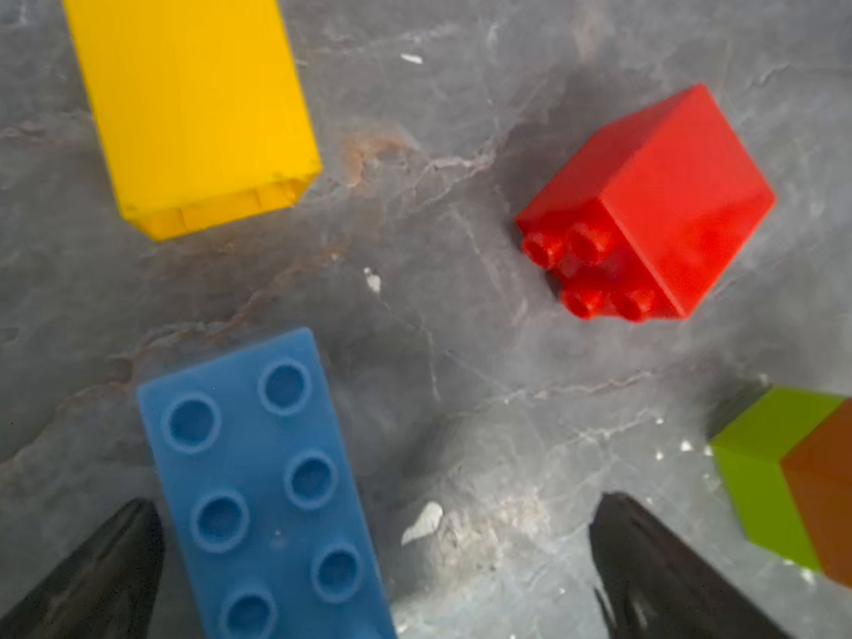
**In a frame centered on the blue brick at (273, 514) with image x pointing right, is the x coordinate of the red brick at (654, 204) positive or negative?**
positive

**To keep a napkin apart from the red brick at (654, 204), which side of the photo, left or right, should it be placed on?**
left

